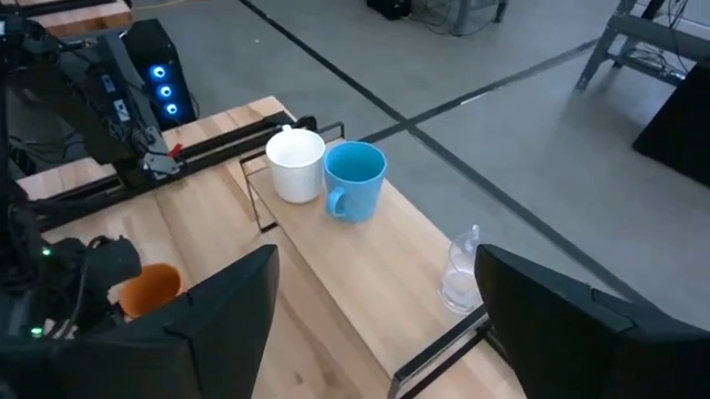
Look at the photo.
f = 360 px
If the white mug located at 294,145 is tapped gently on its left side as the camera sees it, so it shifts a bit, are the orange ceramic mug located at 153,288 and the white mug located at 294,145 closer together or further apart afterwards?
further apart

A person facing the same way as the camera: which side of the orange ceramic mug located at 153,288 is the white mug located at 294,145 on for them, left or right?
right

